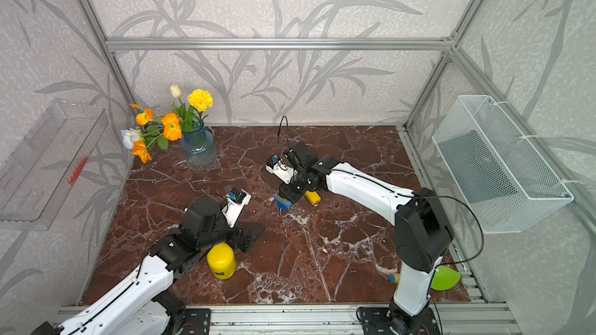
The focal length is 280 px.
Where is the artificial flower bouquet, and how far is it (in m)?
(186, 118), 0.888 m
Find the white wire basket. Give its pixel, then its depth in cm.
(519, 195), 60.1 cm
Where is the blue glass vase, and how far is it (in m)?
(199, 151), 0.993 m
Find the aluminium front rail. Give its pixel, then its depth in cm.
(257, 325), 76.4 cm
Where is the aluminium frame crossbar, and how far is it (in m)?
(423, 44), 0.954 m
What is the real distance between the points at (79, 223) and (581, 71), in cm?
134.3
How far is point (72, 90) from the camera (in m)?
0.840
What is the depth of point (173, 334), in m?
0.668
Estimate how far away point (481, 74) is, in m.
0.859
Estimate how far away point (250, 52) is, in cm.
101.4
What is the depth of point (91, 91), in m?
0.923
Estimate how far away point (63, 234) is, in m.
0.795
